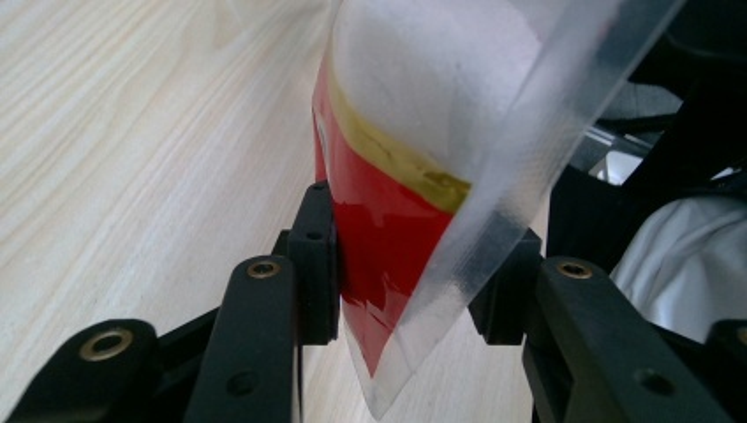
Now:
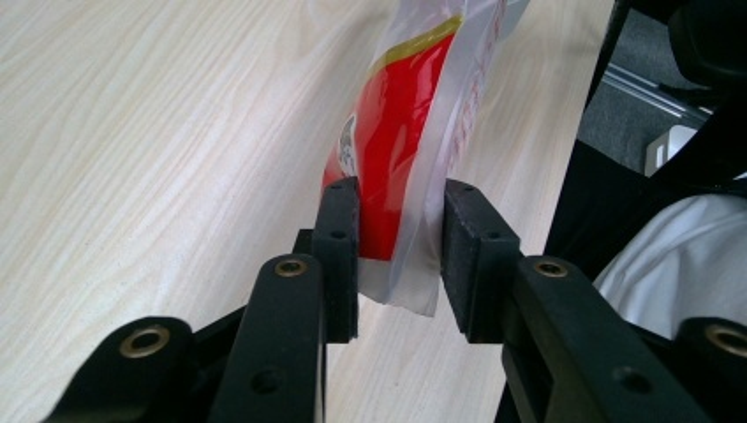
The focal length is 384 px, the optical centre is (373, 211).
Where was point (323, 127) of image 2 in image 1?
[247, 130]
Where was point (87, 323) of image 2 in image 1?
out of view
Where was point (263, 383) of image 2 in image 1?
on the gripper
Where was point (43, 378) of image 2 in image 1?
out of view
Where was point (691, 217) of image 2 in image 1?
[683, 219]
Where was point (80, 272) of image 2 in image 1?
out of view
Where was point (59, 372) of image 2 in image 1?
out of view
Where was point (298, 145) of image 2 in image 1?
[212, 153]
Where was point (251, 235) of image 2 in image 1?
[137, 280]
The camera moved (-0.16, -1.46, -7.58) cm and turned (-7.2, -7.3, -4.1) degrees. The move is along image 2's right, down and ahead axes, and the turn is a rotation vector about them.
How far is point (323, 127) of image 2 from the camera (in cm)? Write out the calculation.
Match in image 1: (247, 130)
Lens distortion: small
Without the rotation = (247, 130) rotated by (7.2, 7.3, 4.1) degrees = (304, 74)
Disparity in y = 74 - 127 = -53 px
Pixels from centre = 74 - 211 = -137 px
Depth = (focal length × move down - pixels from centre × move ahead) / disparity = (384 × (-1.46) - (-137) × (-7.58)) / (-53) = (-560.64 - 1038.46) / (-53) = -1599.1 / (-53) = 30.2 cm
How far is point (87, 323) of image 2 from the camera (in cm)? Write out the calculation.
Match in image 1: out of view, so can't triangulate
Depth by eye ≈ 23.3 cm
